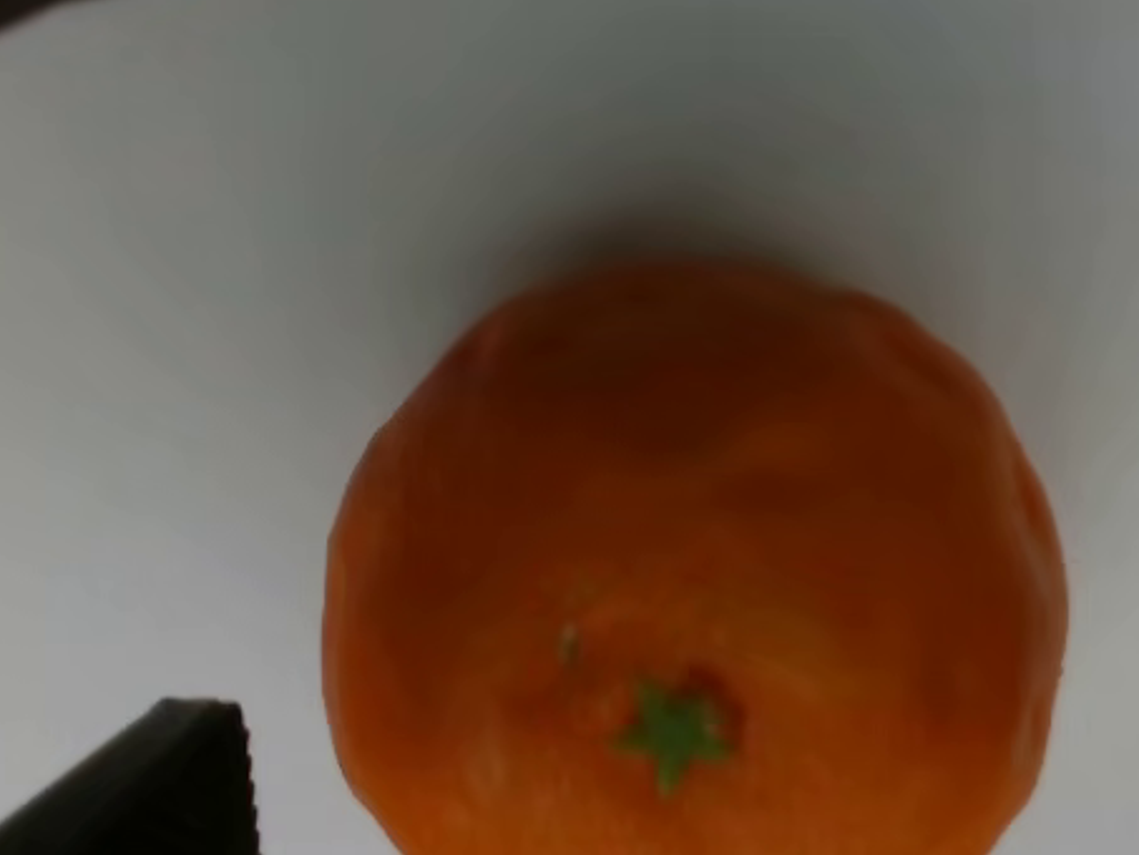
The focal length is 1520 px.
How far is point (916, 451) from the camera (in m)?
0.136
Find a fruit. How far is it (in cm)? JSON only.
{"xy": [697, 607], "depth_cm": 12.8}
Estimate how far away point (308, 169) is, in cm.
16.7
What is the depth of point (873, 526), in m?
0.131
